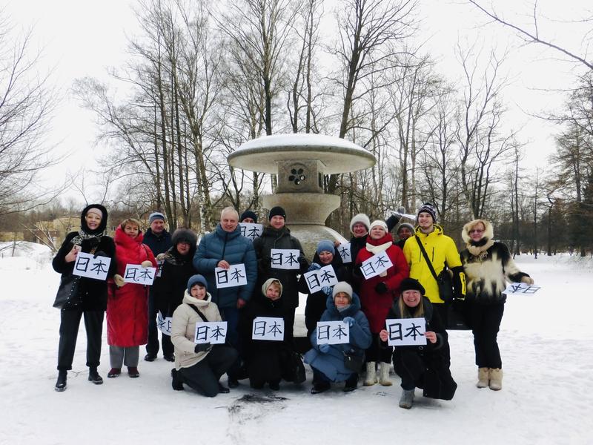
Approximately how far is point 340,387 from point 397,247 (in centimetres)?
167

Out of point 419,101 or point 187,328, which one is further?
point 419,101

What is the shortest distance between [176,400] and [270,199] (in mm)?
3594

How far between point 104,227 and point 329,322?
8.81 ft

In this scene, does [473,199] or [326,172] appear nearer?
[326,172]

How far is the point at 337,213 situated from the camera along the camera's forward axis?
83.7 ft

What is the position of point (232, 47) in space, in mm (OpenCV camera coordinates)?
(-2934, -8021, 19172)

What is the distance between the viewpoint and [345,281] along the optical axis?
15.8 feet

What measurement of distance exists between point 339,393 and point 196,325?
1672mm

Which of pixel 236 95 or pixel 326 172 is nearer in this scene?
pixel 326 172

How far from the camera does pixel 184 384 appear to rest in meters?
4.64

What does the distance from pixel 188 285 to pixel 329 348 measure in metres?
1.66

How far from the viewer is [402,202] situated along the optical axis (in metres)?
22.5

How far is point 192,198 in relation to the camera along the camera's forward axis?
22.8m

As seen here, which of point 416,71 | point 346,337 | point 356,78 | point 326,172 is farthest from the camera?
point 416,71

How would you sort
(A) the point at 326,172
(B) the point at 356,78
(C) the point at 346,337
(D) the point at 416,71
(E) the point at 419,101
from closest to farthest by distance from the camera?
(C) the point at 346,337
(A) the point at 326,172
(B) the point at 356,78
(D) the point at 416,71
(E) the point at 419,101

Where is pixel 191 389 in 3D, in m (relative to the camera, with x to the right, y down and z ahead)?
(-1.13, 1.79, 4.50)

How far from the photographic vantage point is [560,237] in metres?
32.2

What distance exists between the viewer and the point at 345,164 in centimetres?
759

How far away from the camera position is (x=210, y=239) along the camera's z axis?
486 cm

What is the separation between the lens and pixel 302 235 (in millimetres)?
6500

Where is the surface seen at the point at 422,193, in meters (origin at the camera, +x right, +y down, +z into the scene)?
(7.77, -1.75, 25.75)

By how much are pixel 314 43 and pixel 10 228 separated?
1422 cm
